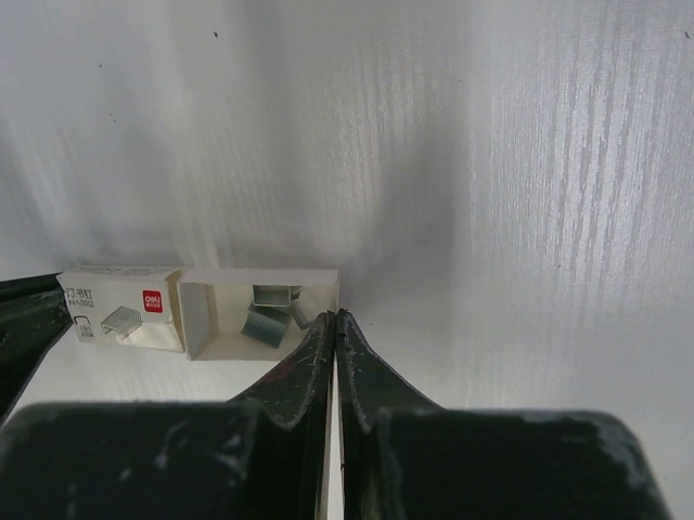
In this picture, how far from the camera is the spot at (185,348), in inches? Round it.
6
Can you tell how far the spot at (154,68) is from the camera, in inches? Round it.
5
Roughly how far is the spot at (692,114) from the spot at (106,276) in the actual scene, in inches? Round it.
7
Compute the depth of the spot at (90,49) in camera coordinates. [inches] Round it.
6
